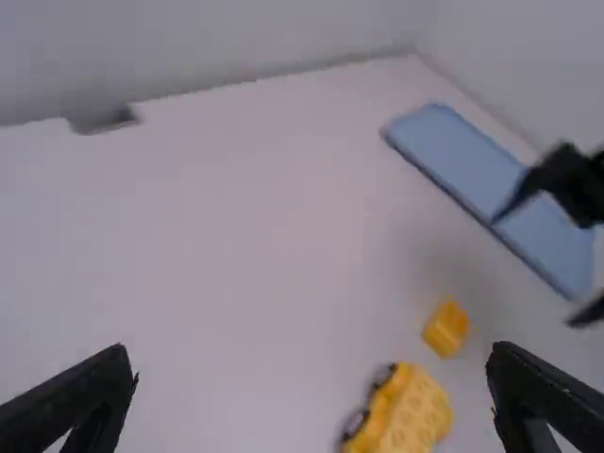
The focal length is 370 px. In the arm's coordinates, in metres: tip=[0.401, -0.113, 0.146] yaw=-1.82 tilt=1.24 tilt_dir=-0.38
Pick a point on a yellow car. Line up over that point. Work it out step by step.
Yellow car: at (411, 415)
Spot straight below the gripper: below the image
Offset right in the image ≈ 0.130 m
Offset up in the image ≈ 0.042 m
Image right, in the arm's axes = (cos(yaw), sin(yaw)) = (cos(-1.82), sin(-1.82)) = (-0.247, -0.969)
Image up, in the arm's axes = (-sin(yaw), cos(yaw)) = (0.969, -0.247)
Move = offset right × image right + offset up × image up = 0.130 × (-0.247, -0.969) + 0.042 × (0.969, -0.247) = (0.009, -0.136) m
New position = tip + move = (0.401, -0.113) + (0.009, -0.136) = (0.410, -0.249) m
Length of the move = √(0.009² + (-0.136)²) = 0.136 m
Lined up before moving (within 0.02 m)? 0.136 ≥ 0.02, so no
